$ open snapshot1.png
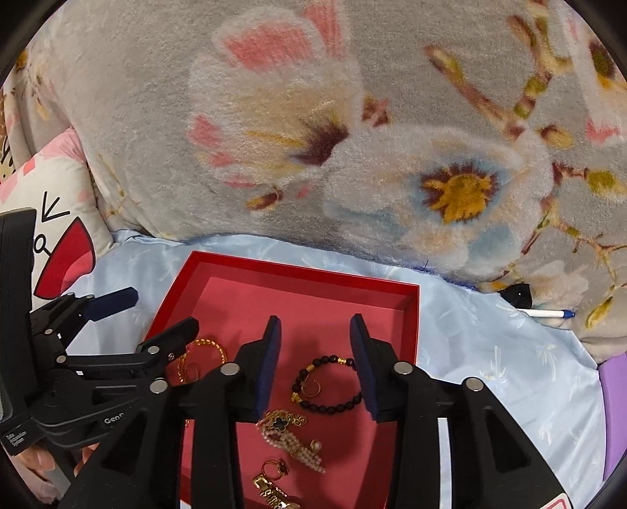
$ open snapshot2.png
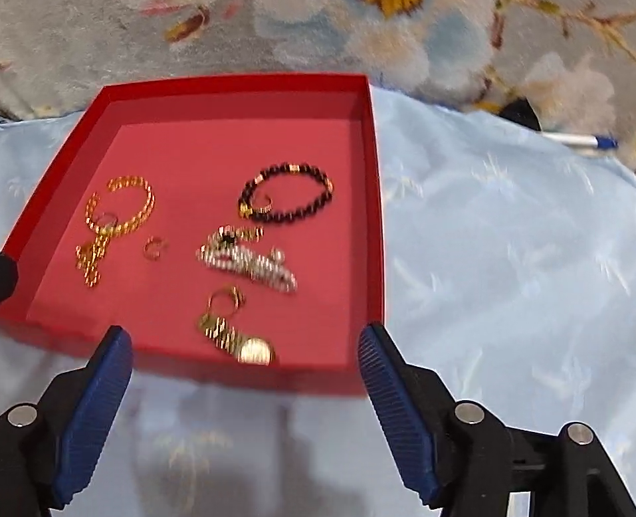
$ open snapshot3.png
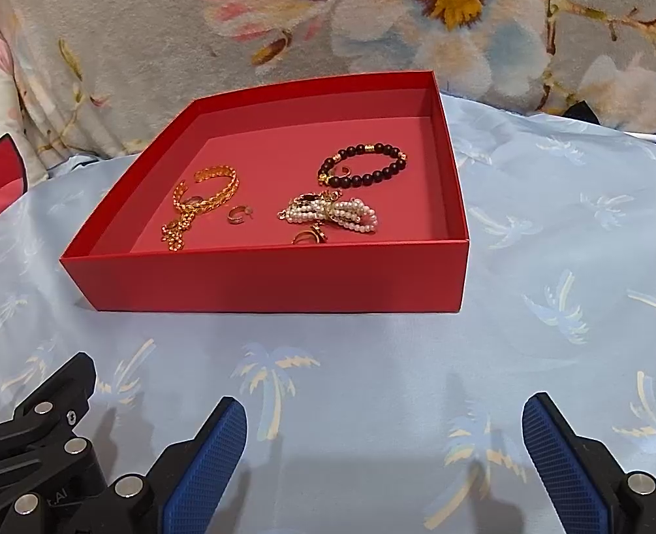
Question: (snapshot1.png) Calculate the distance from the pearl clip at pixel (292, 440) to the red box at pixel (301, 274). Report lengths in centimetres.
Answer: 15.5

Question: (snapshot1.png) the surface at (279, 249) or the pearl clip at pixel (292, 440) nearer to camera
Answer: pearl clip at pixel (292, 440)

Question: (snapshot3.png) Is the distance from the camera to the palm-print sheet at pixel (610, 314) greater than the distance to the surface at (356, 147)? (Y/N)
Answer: N

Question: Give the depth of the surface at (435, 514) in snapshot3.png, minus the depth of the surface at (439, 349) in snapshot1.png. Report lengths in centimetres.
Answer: -9.0

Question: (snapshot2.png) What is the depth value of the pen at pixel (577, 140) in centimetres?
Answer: 37.5

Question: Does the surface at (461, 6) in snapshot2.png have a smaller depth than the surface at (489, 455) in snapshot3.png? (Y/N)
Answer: N

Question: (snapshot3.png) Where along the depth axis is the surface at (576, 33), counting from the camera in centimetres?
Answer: 30.7

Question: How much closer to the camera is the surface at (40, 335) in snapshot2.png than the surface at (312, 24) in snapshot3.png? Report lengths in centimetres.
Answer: 17.1

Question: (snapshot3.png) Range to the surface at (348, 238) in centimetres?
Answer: 25.7

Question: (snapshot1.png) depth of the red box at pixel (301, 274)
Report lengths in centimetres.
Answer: 23.1

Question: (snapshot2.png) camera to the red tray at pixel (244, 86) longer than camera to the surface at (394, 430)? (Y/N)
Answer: Y

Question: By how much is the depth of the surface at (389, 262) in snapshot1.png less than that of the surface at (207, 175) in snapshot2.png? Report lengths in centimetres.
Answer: 4.5

